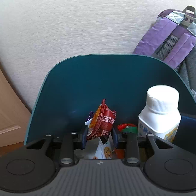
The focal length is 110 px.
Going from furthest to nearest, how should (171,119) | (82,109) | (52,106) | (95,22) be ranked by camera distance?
1. (95,22)
2. (82,109)
3. (52,106)
4. (171,119)

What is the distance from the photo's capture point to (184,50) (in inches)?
8.25

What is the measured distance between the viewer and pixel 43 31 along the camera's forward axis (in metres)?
0.341

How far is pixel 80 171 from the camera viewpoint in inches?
1.96

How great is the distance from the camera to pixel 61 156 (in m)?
0.062

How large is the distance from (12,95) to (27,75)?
13.0cm

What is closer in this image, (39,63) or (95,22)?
(95,22)

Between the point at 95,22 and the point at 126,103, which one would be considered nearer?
the point at 126,103

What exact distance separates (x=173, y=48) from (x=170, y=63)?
0.155 ft

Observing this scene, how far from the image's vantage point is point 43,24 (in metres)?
0.320

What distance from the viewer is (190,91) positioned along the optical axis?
0.226 meters

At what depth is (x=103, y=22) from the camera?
1.155 feet

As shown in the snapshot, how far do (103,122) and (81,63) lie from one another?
127 millimetres

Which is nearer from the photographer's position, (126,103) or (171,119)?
(171,119)

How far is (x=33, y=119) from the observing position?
11.8 cm

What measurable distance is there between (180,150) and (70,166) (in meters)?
0.074

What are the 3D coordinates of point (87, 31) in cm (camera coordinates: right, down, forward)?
(-4.0, -25.3, 37.5)

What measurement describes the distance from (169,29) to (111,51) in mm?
268

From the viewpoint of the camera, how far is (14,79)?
1.565 ft

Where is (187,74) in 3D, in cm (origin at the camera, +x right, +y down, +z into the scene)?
(24.2, -6.5, 23.0)

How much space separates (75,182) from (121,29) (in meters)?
0.470

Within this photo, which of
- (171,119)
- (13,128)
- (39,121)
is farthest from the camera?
(13,128)

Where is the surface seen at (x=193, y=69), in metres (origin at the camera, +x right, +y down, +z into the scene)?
(0.249, -0.076, 0.208)
